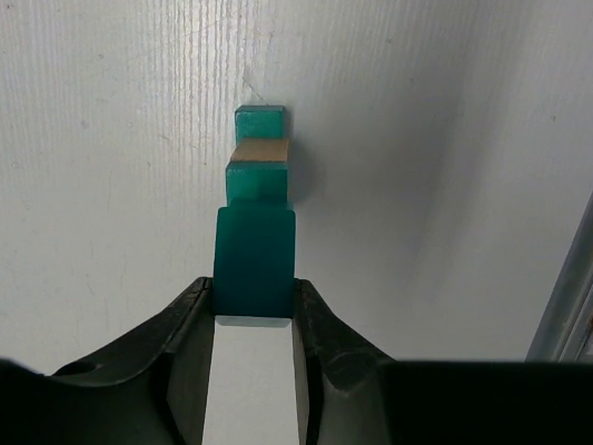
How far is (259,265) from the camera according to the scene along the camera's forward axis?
14.4cm

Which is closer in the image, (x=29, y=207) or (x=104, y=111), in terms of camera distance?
(x=104, y=111)

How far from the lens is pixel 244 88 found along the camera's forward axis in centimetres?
24.7

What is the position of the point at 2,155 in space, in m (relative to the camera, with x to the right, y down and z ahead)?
(-0.183, -0.042, 0.261)

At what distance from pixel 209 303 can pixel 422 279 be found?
0.641ft

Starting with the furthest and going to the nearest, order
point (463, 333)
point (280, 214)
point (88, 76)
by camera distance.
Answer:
point (463, 333)
point (88, 76)
point (280, 214)

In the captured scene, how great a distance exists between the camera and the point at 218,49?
23.9 centimetres

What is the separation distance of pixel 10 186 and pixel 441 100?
26.8 centimetres

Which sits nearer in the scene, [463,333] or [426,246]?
[426,246]

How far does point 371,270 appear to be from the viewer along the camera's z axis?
0.946 feet

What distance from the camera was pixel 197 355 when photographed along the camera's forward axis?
0.098 m

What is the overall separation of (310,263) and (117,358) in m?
0.214

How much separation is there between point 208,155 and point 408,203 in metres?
0.125

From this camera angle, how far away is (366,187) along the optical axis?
0.268 metres

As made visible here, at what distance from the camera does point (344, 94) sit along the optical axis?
0.812 ft

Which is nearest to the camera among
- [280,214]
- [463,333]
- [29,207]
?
[280,214]

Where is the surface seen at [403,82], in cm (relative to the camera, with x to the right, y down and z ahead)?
(5.8, -7.6, 24.5)

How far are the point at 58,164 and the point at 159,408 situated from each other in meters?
0.242

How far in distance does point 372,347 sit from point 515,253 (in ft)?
0.758

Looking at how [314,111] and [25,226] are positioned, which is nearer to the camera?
[314,111]

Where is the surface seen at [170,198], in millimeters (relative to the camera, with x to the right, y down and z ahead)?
(-79, -15, 271)

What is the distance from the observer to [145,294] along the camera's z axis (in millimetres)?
297

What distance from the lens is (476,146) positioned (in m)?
0.258
